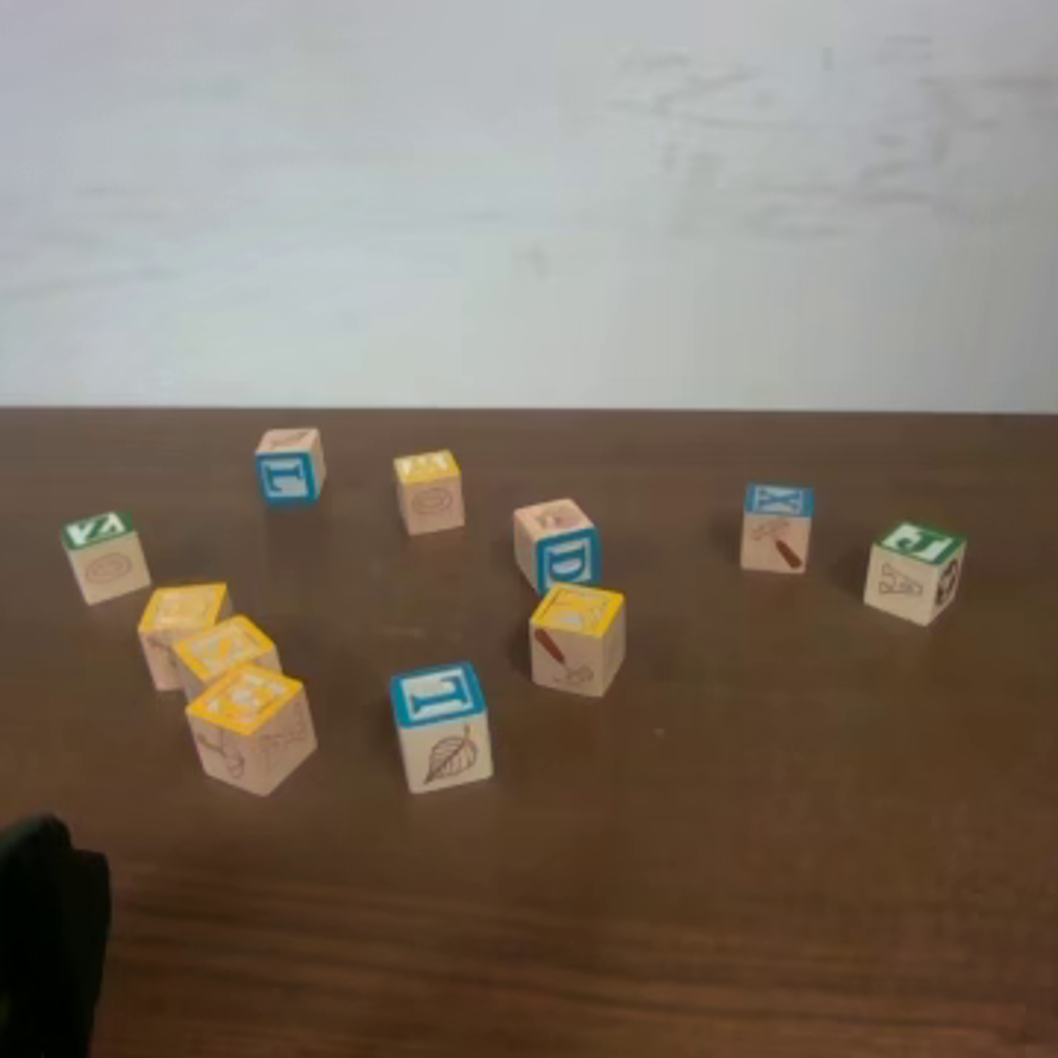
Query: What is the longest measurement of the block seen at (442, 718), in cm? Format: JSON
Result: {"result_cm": 4.2}
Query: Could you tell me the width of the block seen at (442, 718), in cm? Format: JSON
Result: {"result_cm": 3.0}
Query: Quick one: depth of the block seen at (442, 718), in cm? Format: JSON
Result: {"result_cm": 32.4}
